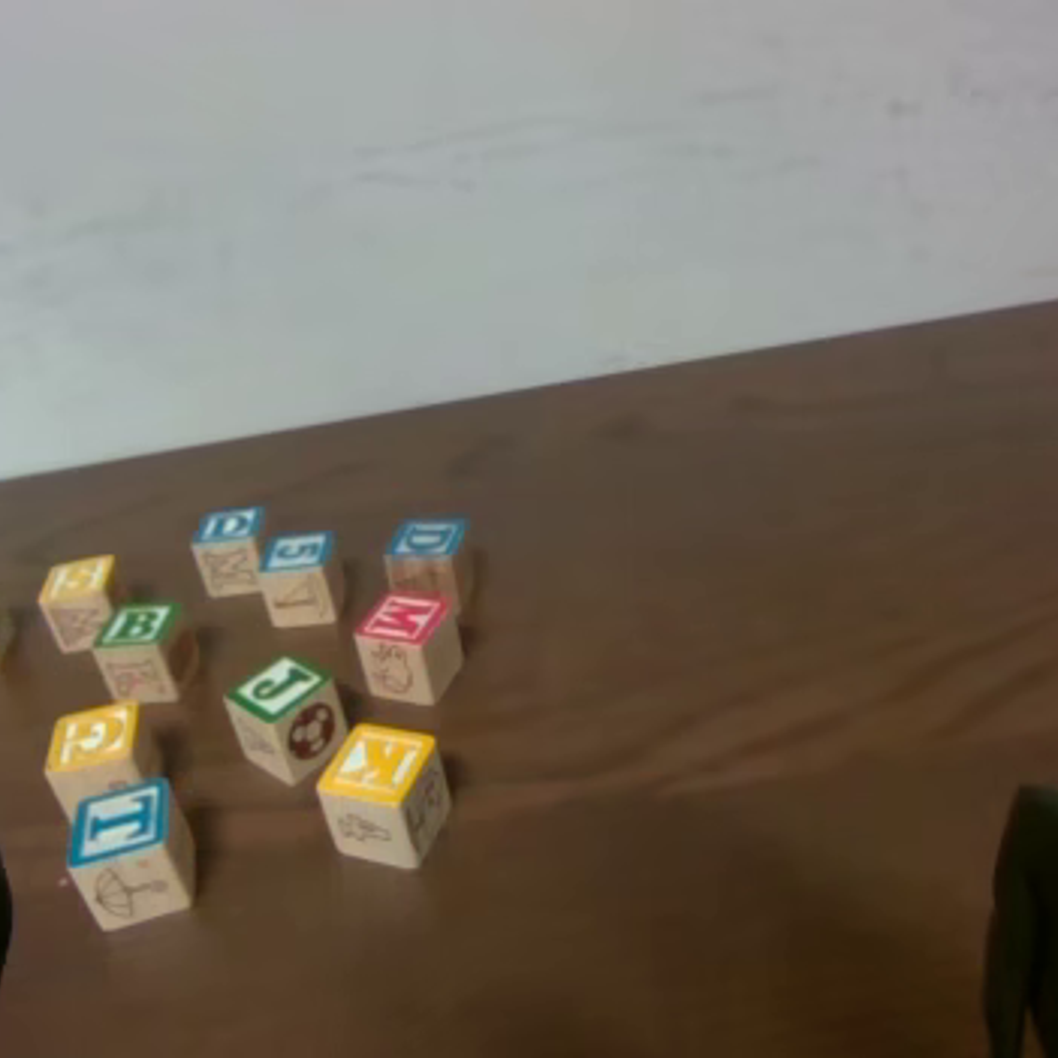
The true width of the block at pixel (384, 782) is 4.3cm.
